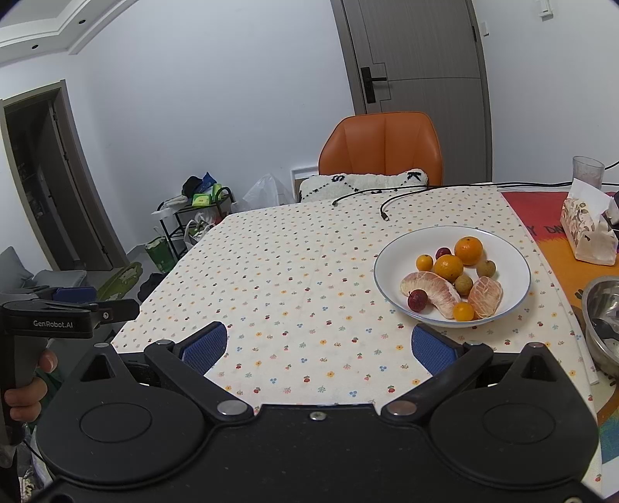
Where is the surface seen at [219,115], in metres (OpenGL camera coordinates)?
(-0.696, 0.991, -1.775)

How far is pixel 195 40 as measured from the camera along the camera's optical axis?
4.810 ft

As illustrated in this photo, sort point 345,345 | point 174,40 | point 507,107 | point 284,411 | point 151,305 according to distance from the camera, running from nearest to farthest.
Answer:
point 284,411 < point 345,345 < point 151,305 < point 507,107 < point 174,40

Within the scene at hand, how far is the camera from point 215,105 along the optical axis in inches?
68.49

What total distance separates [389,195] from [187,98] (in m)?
1.84

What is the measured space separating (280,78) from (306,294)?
1688 mm

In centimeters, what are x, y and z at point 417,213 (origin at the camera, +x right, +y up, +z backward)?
(19.8, 8.7, -55.3)

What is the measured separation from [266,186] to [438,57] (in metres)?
1.36

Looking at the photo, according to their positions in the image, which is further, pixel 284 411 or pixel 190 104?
pixel 190 104

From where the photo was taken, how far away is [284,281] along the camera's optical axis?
44.9 centimetres

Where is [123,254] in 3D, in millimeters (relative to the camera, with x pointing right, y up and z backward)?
(-1948, 14, -2420)

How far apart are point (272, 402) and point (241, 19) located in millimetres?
2078

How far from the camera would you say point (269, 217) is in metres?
0.70

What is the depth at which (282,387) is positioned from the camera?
281mm

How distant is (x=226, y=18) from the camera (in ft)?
4.48

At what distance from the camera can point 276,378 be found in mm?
292

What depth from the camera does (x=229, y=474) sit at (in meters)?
0.04

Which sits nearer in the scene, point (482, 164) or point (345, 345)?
point (345, 345)

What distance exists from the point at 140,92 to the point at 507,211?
250.2 cm

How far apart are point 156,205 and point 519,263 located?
2.64 metres

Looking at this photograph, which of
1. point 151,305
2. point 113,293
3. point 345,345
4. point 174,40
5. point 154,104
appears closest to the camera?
point 345,345

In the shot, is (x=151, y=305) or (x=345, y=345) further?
(x=151, y=305)

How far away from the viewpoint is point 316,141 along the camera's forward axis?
70.33 inches
